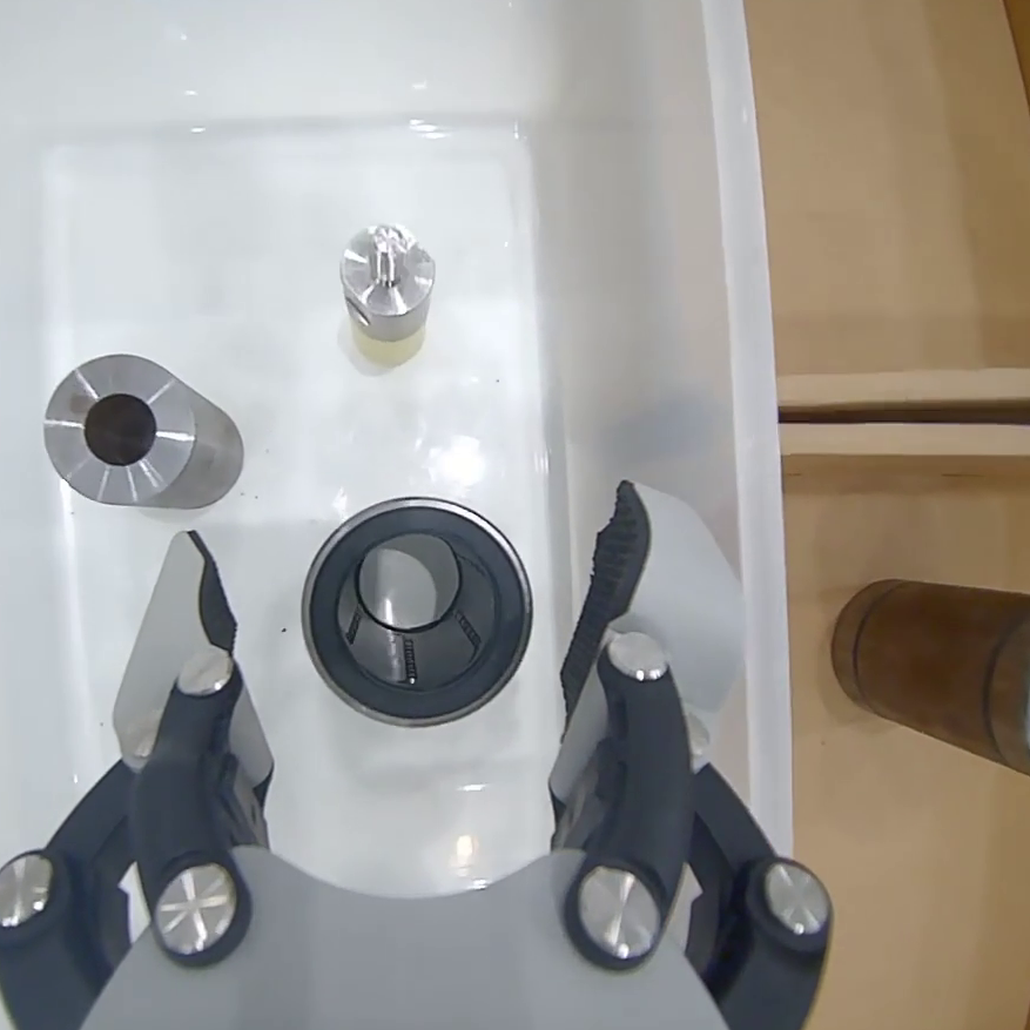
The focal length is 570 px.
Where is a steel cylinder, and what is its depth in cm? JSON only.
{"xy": [142, 432], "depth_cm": 14.7}
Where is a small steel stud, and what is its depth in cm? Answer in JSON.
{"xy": [390, 280], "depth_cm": 14.6}
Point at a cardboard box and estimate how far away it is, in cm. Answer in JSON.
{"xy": [909, 220], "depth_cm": 20.6}
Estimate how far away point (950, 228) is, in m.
0.207
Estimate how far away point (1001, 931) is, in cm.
21.5
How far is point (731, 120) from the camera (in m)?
0.103
